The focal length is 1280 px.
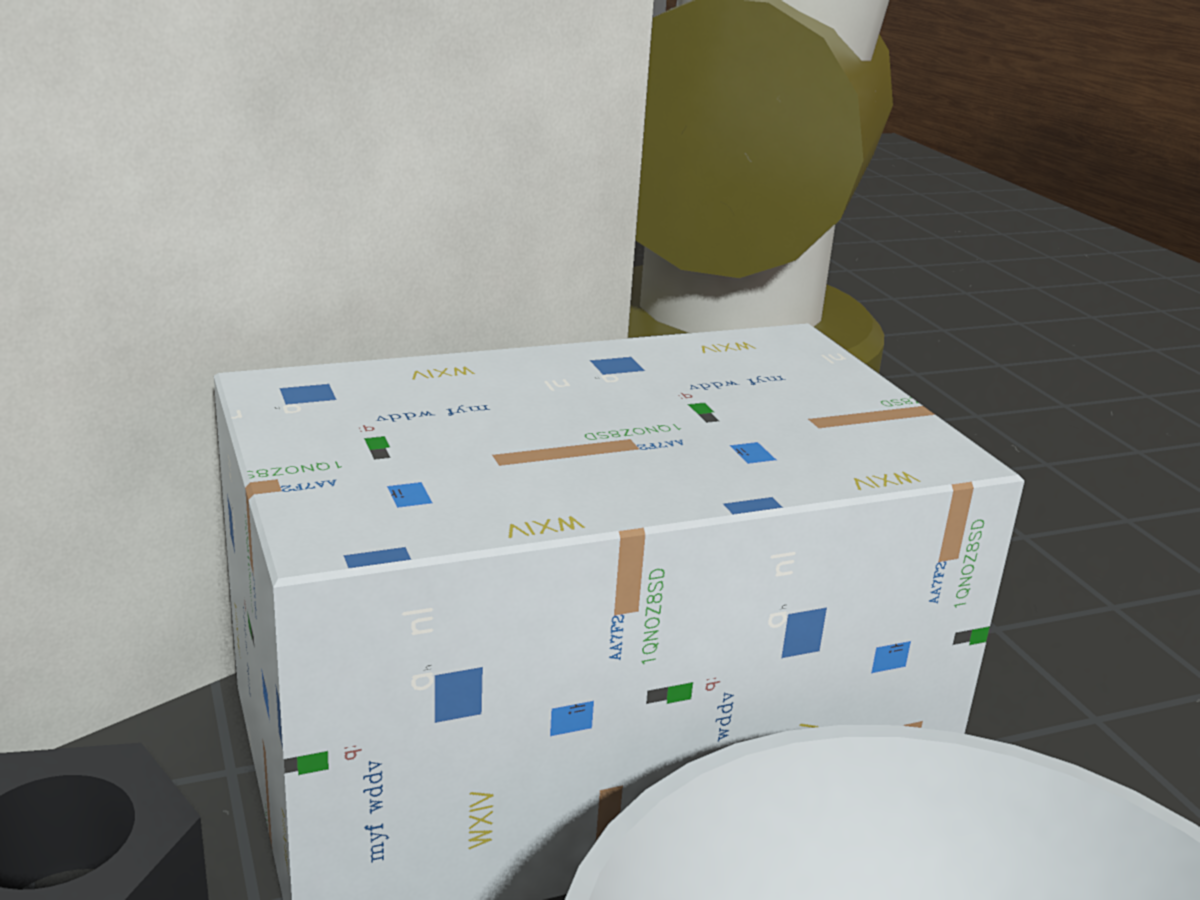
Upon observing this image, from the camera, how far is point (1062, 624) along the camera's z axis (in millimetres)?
304

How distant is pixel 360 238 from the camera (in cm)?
24.9

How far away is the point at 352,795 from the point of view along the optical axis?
0.191 meters

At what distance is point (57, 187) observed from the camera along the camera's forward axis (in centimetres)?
20.5

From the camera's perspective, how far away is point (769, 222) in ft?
1.086

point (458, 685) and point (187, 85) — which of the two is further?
point (187, 85)

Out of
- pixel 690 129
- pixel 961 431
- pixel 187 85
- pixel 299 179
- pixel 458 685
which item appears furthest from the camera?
pixel 961 431

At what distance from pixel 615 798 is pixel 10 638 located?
111mm

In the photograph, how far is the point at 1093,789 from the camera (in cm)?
19.8

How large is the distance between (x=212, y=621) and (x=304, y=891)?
7.8 centimetres

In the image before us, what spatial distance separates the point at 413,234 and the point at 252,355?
0.041 metres

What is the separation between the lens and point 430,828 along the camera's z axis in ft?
0.656

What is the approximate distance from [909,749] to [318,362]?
13.3cm

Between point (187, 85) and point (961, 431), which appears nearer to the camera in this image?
point (187, 85)

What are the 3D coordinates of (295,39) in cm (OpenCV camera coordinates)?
(-5.3, -7.2, 22.4)

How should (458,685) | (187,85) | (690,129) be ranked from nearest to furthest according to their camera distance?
1. (458,685)
2. (187,85)
3. (690,129)

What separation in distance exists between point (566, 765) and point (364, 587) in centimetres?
5.0

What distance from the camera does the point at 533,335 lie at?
292mm

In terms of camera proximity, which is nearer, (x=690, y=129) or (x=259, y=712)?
(x=259, y=712)

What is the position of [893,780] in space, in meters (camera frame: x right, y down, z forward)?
(0.047, 0.053, 0.207)

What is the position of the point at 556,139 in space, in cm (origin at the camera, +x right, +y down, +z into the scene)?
(-0.9, -6.7, 27.5)

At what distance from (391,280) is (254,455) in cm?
6.7

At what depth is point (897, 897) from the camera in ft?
0.672
